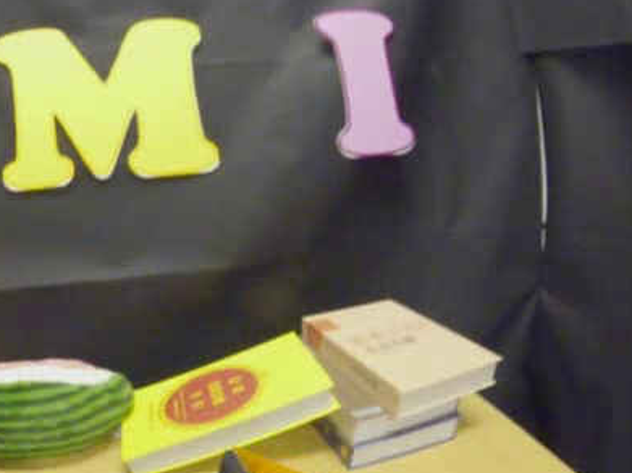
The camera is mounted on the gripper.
Depth reading at point (x=57, y=304)?
1. 9.0 cm
2. 75.3 cm
3. 18.3 cm
4. 37.1 cm
2
How far off is point (x=288, y=212) from whoever took this picture?
1. 87.5 cm
2. 44.2 cm
1
Depth to point (x=50, y=184), please.
1. 102.8 cm
2. 144.6 cm
3. 73.1 cm
3
Find the depth of point (x=514, y=244).
1. 108.0 cm
2. 53.4 cm
1
Next, the distance between point (x=288, y=212) and point (x=57, y=304).
1. 42.0 cm
2. 132.5 cm
3. 23.7 cm
4. 74.6 cm
1
